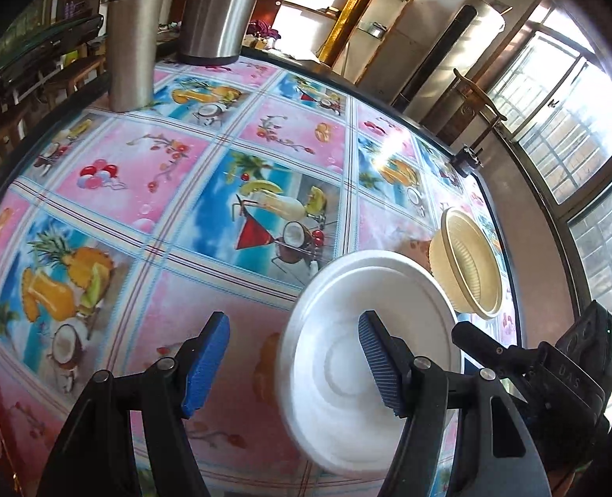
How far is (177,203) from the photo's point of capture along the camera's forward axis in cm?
17.9

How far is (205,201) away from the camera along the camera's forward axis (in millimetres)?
191

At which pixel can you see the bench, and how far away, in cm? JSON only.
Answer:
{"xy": [211, 304], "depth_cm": 15.6}

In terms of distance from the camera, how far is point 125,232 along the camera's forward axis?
150 millimetres

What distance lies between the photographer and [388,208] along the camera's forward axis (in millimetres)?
277

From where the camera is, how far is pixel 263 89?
12.51 inches

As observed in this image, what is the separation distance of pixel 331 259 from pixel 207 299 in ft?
0.358

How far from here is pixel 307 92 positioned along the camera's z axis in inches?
14.27

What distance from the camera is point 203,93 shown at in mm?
263

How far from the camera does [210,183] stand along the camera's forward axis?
201 mm

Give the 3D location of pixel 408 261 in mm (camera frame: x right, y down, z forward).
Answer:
(73, 9, 162)

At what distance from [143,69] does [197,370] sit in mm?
309

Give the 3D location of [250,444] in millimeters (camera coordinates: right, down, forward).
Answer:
(-35, 130, 118)

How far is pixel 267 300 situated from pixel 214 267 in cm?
4.6

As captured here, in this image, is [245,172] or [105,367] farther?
[245,172]

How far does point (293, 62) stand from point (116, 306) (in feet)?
1.827

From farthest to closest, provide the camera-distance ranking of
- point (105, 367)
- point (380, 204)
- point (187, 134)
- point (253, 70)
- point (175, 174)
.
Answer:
point (253, 70) → point (380, 204) → point (187, 134) → point (175, 174) → point (105, 367)

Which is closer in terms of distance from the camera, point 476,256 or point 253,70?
point 476,256
